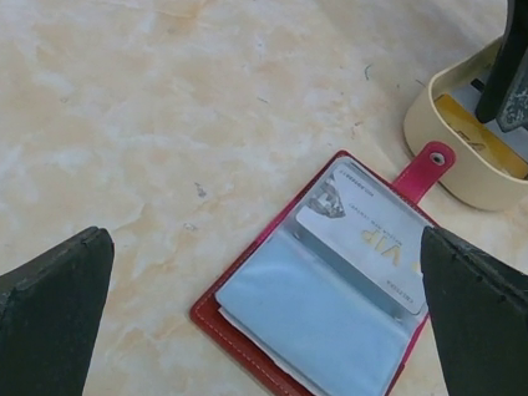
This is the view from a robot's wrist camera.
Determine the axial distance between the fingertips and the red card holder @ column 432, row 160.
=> Roughly 0.145 m
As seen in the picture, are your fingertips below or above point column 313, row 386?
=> Above
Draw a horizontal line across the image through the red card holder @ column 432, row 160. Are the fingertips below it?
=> Yes
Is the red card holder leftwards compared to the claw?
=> No
